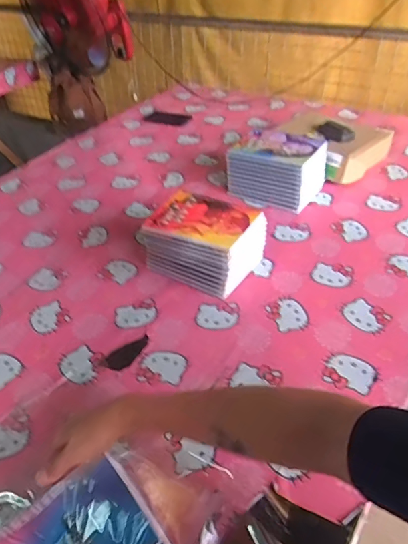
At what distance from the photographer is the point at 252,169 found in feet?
3.736

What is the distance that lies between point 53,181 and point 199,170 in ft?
1.446

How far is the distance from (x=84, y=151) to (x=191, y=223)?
764 millimetres

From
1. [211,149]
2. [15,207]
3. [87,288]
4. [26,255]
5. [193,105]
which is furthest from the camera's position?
[193,105]

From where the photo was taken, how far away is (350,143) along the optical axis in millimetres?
1273

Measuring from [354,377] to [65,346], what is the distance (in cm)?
51.2

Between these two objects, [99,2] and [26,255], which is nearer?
[26,255]

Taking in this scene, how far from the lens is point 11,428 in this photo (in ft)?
2.247

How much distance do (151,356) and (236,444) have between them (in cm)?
37.5

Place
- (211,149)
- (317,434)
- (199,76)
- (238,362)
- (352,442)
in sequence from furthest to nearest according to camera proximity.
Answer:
1. (199,76)
2. (211,149)
3. (238,362)
4. (317,434)
5. (352,442)

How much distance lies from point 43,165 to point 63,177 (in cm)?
12.9

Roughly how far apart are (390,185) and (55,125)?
1.915 meters

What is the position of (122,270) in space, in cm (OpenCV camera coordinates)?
(-18.0, -0.2, 98.6)

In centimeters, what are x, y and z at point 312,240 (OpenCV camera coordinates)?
(25.1, -7.1, 106.1)

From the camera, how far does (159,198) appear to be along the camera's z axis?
123.0 centimetres

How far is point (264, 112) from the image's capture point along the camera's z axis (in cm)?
170.3

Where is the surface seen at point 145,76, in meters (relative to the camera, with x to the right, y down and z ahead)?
(-0.283, -0.931, 2.205)

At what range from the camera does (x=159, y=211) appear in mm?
939

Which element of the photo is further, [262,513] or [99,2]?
[99,2]

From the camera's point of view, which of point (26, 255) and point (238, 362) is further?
point (26, 255)

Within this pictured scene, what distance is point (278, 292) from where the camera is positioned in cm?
90.5

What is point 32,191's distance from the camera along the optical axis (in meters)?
1.322

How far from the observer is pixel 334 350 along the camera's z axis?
2.577 feet
